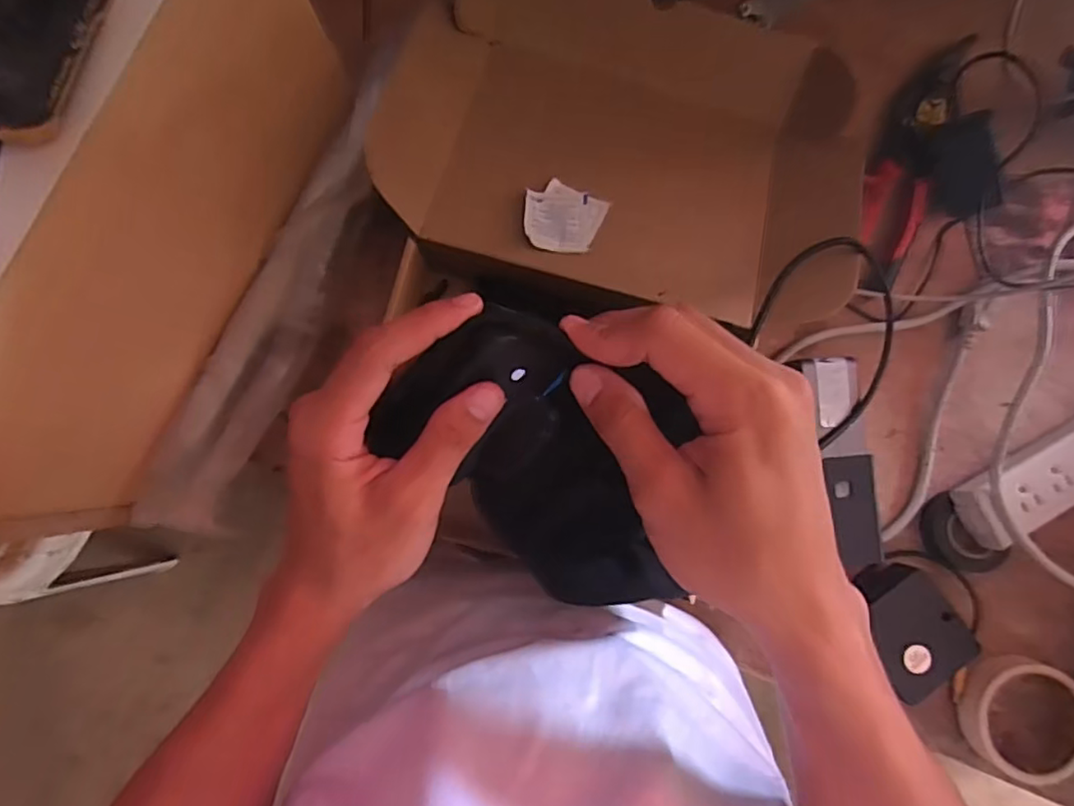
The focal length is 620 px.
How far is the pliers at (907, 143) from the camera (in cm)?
52.5
